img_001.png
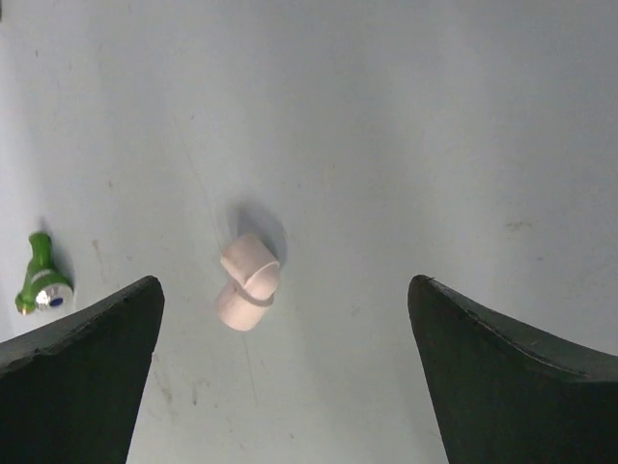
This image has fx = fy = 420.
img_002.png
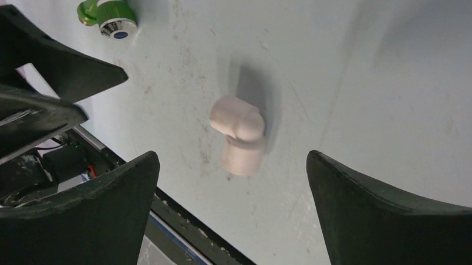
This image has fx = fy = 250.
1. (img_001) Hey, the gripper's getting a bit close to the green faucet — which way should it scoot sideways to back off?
right
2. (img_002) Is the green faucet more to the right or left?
left
